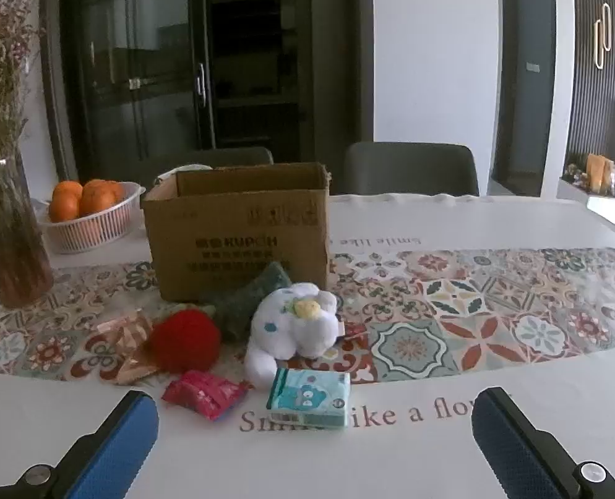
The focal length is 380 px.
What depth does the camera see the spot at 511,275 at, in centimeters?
approximately 55.0 cm
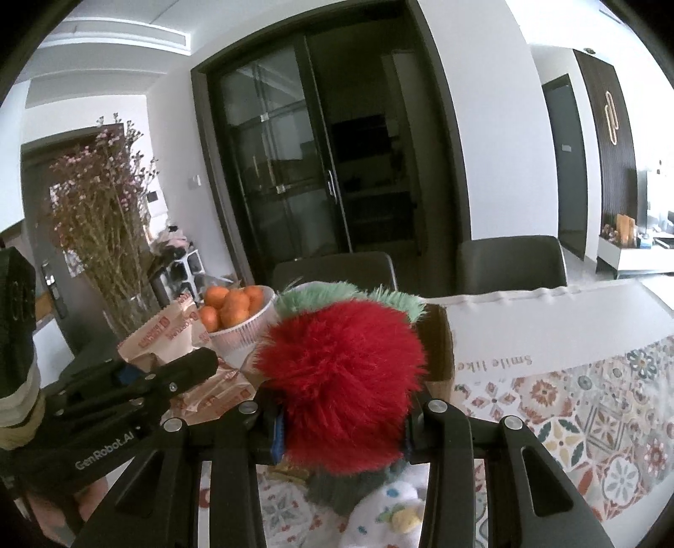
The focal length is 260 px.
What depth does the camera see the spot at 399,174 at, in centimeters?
approximately 145.2 cm
